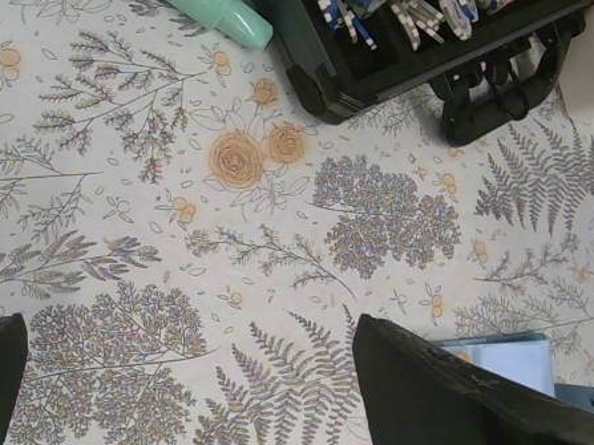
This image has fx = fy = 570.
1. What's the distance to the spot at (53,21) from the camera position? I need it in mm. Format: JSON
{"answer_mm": 345}
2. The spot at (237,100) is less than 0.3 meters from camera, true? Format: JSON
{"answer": false}
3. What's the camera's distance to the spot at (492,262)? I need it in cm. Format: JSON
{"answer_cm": 48.2}
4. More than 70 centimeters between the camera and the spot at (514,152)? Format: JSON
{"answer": false}
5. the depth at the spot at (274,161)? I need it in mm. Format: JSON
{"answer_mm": 403}
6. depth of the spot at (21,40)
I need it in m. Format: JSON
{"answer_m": 0.334}
